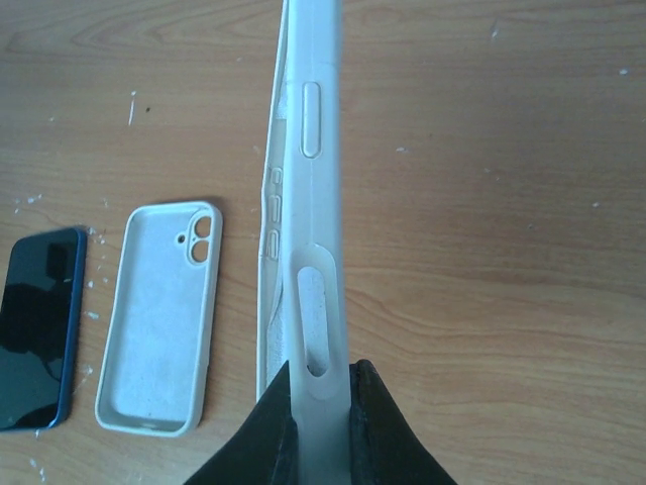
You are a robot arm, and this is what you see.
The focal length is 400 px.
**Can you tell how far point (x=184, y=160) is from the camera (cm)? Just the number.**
30.3

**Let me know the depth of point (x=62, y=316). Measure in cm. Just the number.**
28.9

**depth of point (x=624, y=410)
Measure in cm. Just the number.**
18.5

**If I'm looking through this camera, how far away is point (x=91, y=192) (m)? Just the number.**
0.323

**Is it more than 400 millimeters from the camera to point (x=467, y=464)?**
No

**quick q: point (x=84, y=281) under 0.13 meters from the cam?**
No

